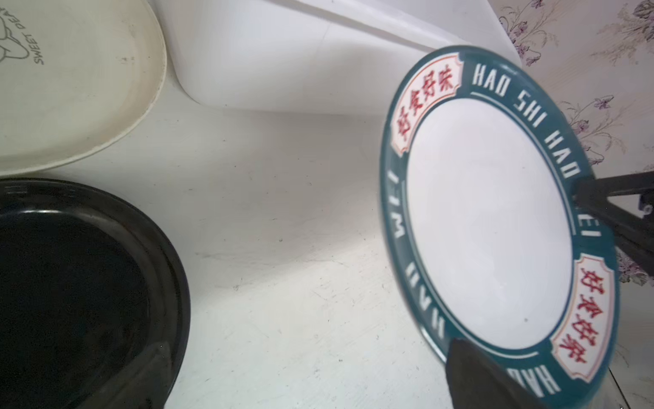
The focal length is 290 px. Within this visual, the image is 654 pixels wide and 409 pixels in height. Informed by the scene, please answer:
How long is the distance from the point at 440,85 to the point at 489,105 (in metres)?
0.05

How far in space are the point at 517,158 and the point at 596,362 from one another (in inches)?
4.28

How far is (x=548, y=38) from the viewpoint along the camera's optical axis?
1.827ft

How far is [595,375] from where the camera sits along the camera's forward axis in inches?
6.17

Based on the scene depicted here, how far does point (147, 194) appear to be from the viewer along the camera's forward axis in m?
0.20

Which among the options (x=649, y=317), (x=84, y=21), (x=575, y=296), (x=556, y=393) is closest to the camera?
(x=556, y=393)

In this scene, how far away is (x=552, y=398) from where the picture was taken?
14.2 cm

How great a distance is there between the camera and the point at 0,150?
0.15 metres

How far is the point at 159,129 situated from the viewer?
21.4 cm

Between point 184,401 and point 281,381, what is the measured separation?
0.217 feet

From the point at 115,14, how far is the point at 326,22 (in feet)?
0.58

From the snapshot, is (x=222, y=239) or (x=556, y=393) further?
(x=222, y=239)

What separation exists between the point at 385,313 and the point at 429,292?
0.19 meters

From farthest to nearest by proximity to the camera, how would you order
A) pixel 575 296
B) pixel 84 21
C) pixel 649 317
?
1. pixel 649 317
2. pixel 84 21
3. pixel 575 296

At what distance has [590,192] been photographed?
19.3cm

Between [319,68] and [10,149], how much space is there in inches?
8.02

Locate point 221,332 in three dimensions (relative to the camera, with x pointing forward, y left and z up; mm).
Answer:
(197, 74, -83)

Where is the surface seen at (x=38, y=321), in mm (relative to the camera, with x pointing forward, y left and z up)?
(142, 151, -57)

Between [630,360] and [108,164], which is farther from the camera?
[630,360]

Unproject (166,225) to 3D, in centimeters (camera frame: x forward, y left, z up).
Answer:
(19.5, 11.4, -1.4)

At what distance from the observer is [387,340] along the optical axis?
0.28 metres

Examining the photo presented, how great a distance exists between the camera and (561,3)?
535 mm

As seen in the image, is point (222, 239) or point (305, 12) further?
point (222, 239)
